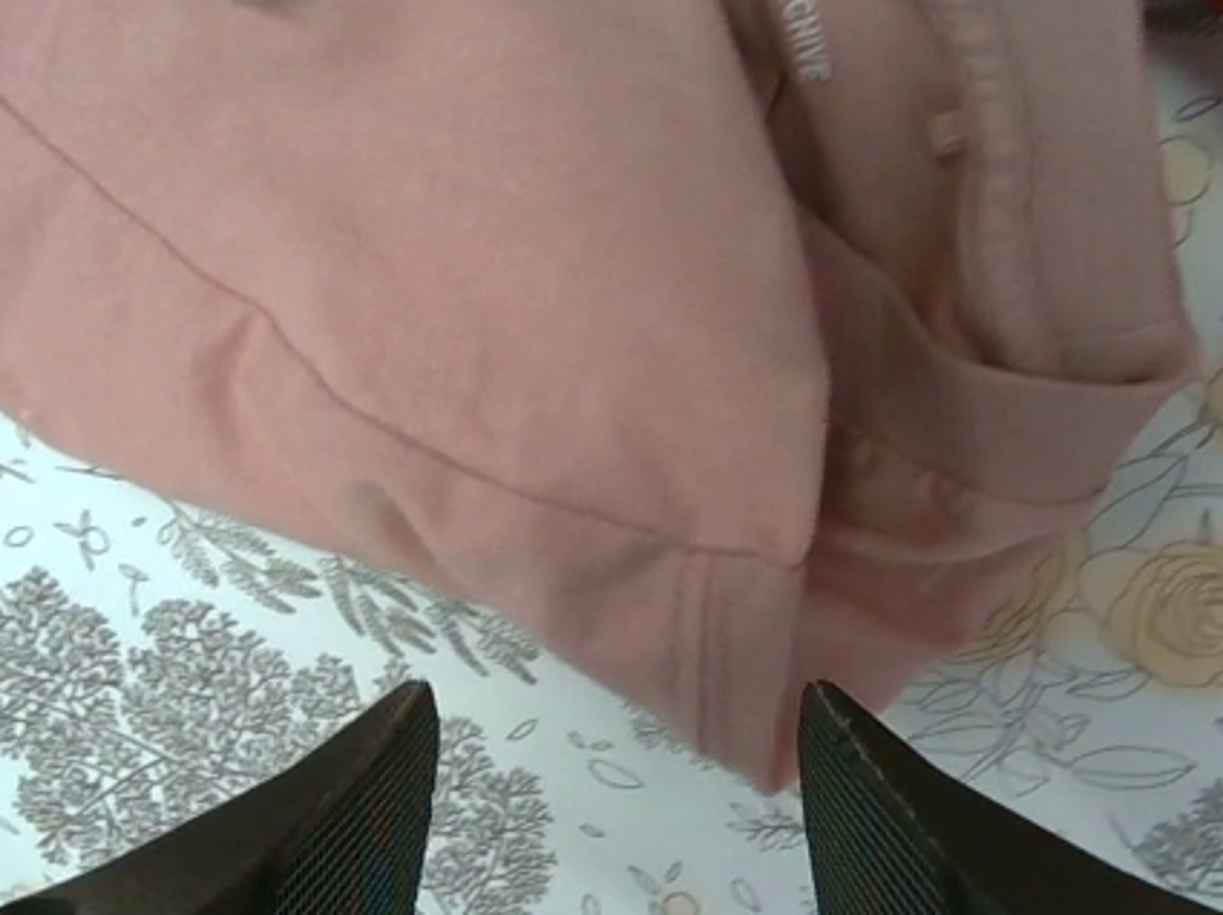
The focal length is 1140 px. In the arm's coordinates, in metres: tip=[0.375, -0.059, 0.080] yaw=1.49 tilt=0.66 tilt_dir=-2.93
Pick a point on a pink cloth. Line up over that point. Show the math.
Pink cloth: pixel (640, 254)
Going straight down, the gripper lands at: (656, 644)
Error right in the picture ≈ -0.005 m
Error up in the picture ≈ 0.059 m
Picture right, in the arm's axes = (cos(yaw), sin(yaw)) = (cos(1.49), sin(1.49)) = (0.081, 0.997)
Picture up, in the arm's axes = (-sin(yaw), cos(yaw)) = (-0.997, 0.081)
Move = error right × picture right + error up × picture up = -0.005 × (0.081, 0.997) + 0.059 × (-0.997, 0.081) = (-0.059, 0.000) m
Goal = tip + move = (0.375, -0.059) + (-0.059, 0.000) = (0.316, -0.059) m
Distance to move = √((-0.059)² + 0.000²) = 0.059 m
Lined up already (within 0.02 m)? 0.059 ≥ 0.02, so no
